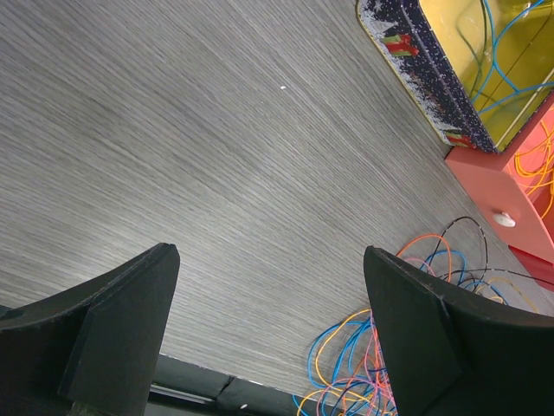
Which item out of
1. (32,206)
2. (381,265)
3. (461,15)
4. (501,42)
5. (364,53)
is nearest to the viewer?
(381,265)

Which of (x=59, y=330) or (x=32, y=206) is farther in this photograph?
(x=32, y=206)

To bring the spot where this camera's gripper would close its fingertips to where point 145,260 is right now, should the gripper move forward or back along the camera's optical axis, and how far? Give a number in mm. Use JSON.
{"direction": "back", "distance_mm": 33}

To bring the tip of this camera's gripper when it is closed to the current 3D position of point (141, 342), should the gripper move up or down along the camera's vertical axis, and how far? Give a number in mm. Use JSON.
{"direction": "down", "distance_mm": 24}

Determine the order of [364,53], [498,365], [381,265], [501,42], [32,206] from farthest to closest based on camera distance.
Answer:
[501,42], [364,53], [32,206], [381,265], [498,365]

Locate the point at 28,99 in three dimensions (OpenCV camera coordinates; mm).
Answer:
(-132, -59, 178)

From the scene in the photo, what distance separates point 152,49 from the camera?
0.643 feet

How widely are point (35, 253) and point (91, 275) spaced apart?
3.4cm

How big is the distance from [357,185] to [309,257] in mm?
76

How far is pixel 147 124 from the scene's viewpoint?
0.680 ft

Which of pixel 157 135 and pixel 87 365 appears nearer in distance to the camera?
pixel 87 365

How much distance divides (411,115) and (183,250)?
22.4 centimetres

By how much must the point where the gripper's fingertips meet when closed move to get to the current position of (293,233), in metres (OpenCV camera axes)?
(0.016, 0.001, 0.132)

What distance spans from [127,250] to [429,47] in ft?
0.79

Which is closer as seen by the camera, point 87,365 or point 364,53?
point 87,365

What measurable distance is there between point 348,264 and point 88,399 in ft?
0.88

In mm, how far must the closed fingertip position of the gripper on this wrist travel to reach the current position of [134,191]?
115

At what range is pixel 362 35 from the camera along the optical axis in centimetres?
25.2

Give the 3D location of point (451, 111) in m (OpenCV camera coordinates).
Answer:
(0.139, -0.079, 0.270)

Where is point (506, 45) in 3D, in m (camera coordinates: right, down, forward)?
(0.216, -0.155, 0.316)

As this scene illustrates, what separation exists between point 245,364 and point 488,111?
326 mm

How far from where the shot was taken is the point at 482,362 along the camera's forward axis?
0.07 m

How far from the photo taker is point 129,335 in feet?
0.32

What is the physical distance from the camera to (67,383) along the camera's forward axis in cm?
7.0

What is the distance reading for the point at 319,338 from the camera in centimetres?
33.7

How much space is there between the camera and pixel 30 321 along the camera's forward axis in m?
0.06

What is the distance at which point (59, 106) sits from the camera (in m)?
0.18
